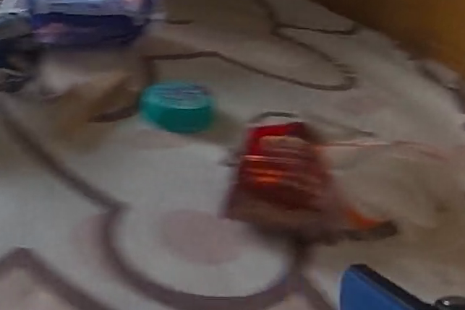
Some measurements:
If I put my fingers on the left side of the brown paper scrap @ (86, 90), from the camera's view, are they between the brown paper scrap @ (86, 90) and the teal lid @ (180, 105)? -> no
If the picture were rotated 270 degrees clockwise, would the brown paper scrap @ (86, 90) appear below or above the red wrapper @ (277, 173)? -> below
To crop the teal lid @ (180, 105) out of this picture while leaving the red wrapper @ (277, 173) in, which edge, left or right, should the crop come from? -> left
Sorting detections by x descending, would the patterned bed cover @ (13, 212) come after or before an object sitting exactly at the image centre? -> after
